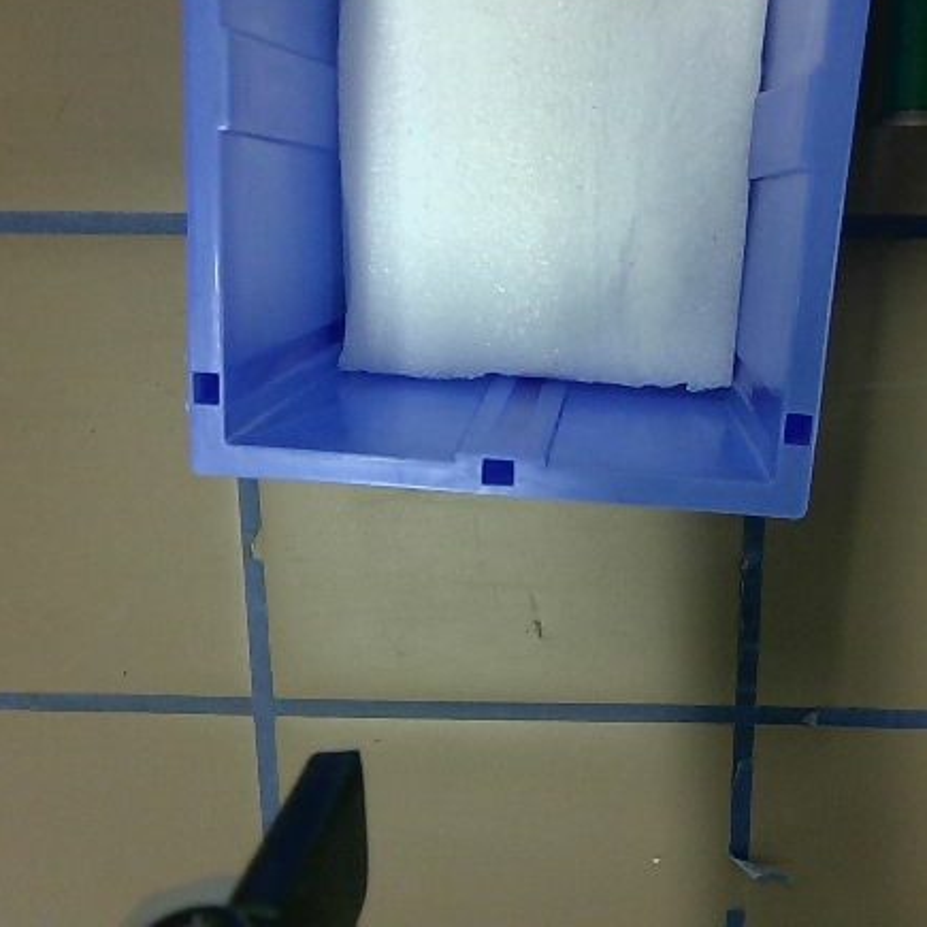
The side offset from the fingertips to the foam @ (548,62) works out to 0.027 metres left.
Moving straight along its axis, the tool tip reaches the level of the foam @ (548,62) after 0.242 metres.
In the wrist camera image, the vertical offset of the foam @ (548,62) from the gripper's pointing line is 0.169 metres up.
